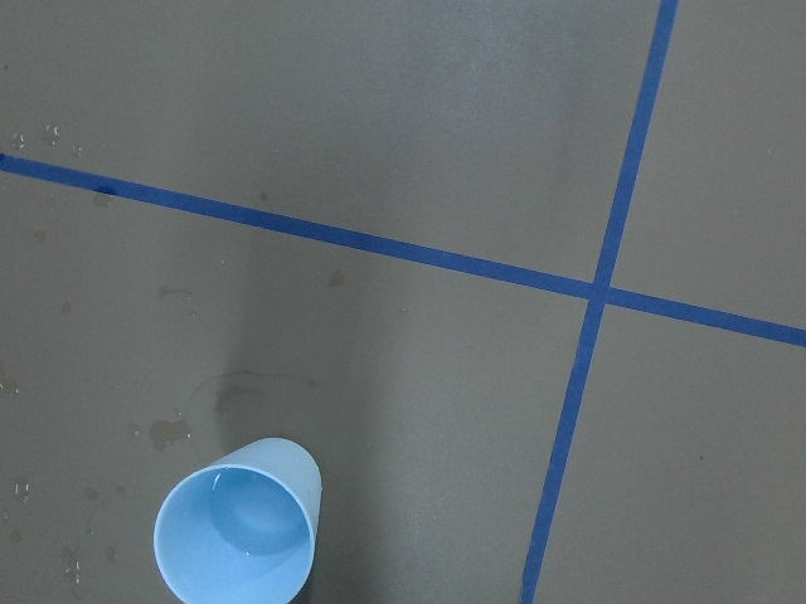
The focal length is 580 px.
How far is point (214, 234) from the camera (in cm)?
35.0
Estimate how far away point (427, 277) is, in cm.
34.8
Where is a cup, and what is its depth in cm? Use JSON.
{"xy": [236, 525], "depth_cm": 34.1}
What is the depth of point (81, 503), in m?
0.36
